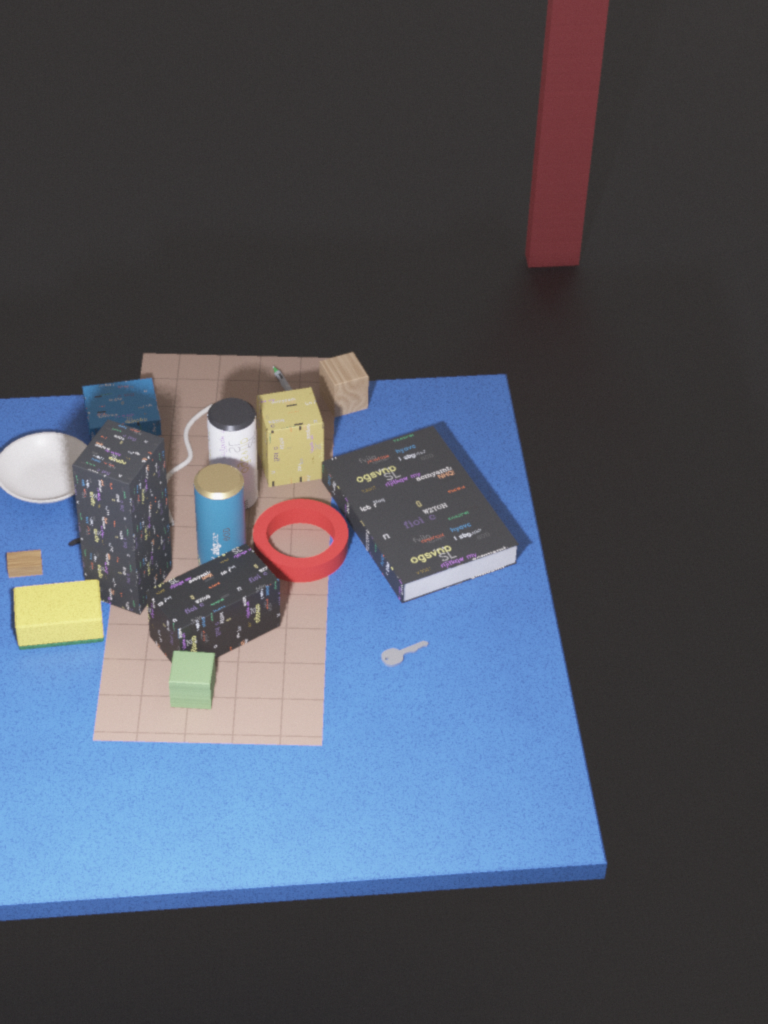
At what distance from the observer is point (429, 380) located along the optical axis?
260.5cm

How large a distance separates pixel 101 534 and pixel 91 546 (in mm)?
28

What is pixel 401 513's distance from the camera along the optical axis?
240.4 centimetres

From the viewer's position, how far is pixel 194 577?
2.272m

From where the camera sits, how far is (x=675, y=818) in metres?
3.221

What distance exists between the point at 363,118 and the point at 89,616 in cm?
235.2

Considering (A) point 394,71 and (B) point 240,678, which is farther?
(A) point 394,71

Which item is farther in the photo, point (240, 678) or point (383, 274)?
point (383, 274)

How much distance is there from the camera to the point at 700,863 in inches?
124.63

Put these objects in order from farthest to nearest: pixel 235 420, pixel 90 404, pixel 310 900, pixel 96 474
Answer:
pixel 310 900
pixel 90 404
pixel 235 420
pixel 96 474

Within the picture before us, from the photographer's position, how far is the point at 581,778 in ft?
7.197

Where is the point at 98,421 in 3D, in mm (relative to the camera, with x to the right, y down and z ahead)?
(-330, -105, 2502)

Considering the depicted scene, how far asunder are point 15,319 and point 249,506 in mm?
1652

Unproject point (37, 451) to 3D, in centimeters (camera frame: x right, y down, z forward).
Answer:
(-39.8, -7.0, 249.0)

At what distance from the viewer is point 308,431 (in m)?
2.423

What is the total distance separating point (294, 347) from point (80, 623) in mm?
1716

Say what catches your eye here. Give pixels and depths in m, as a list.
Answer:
- box [290, 436]: 2.422 m
- can [219, 511]: 2.288 m

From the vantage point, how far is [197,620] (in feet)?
7.320
